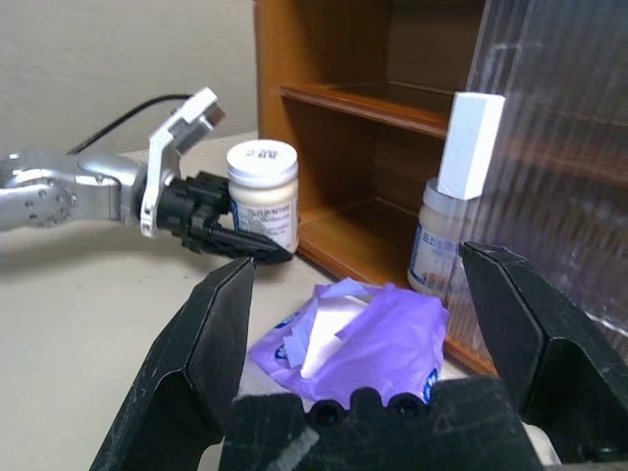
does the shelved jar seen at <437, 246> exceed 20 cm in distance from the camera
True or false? True.
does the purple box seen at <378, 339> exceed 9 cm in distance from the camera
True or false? True.
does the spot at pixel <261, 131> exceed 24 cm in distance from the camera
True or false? True.
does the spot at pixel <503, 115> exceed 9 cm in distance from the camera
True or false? True.
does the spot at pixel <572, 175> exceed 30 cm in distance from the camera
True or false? False.
